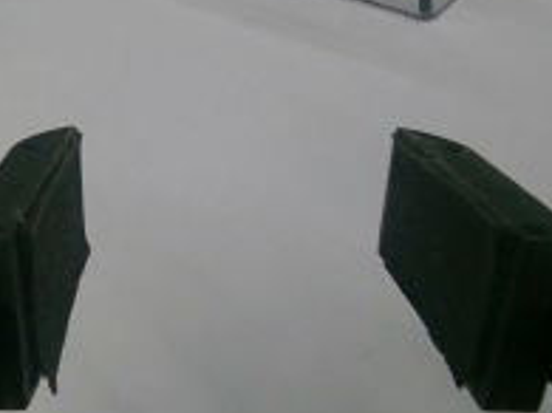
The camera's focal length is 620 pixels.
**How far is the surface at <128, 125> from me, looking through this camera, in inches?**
It's about 9.9 inches away.

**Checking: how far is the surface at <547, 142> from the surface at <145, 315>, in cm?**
Roughly 15.3 centimetres.

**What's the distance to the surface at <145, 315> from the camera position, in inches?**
7.7 inches from the camera.

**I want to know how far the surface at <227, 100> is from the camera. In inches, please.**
About 10.2 inches from the camera.

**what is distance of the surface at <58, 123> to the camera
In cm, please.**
Close to 25.6 centimetres.

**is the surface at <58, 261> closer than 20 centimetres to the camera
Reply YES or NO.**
YES.

